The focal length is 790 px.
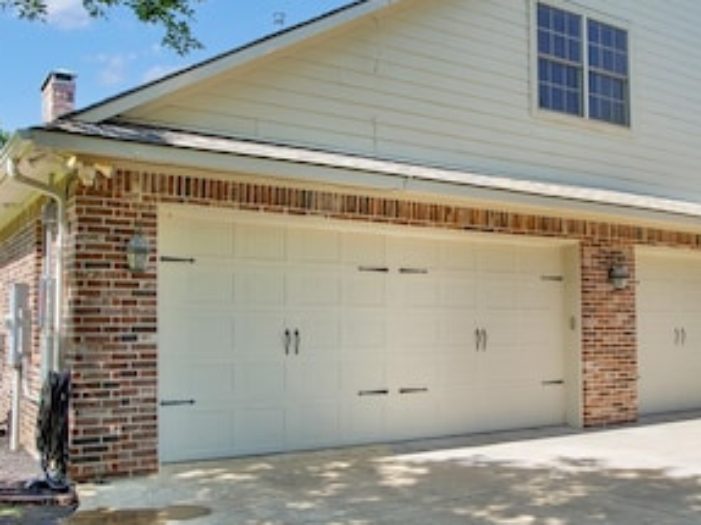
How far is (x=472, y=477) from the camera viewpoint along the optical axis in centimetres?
654

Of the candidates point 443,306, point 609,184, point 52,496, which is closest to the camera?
point 52,496

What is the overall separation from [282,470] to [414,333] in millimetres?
2420

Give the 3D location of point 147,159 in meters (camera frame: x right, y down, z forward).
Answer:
(-1.60, -0.81, 6.43)

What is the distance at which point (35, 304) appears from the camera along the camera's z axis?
814cm

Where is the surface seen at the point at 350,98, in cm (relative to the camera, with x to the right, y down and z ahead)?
(1, -177, 872)

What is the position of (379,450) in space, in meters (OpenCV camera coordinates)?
(0.30, 1.90, 7.85)

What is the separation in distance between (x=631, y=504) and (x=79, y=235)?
474 cm

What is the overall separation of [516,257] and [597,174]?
2.06m

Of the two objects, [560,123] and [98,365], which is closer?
[98,365]

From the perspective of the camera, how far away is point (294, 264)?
25.7 ft

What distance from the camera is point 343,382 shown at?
319 inches

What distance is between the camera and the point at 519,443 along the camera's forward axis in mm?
8317

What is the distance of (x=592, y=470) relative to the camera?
22.3 feet

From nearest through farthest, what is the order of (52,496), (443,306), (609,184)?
(52,496)
(443,306)
(609,184)

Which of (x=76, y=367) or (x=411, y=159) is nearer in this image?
(x=76, y=367)

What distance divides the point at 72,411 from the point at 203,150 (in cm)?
238

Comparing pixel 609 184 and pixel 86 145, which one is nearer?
pixel 86 145

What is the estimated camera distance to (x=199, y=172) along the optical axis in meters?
6.96

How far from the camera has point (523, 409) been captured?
30.9 ft

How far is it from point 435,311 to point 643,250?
3489mm

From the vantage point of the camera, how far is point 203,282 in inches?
288

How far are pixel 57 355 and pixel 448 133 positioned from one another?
5.04m
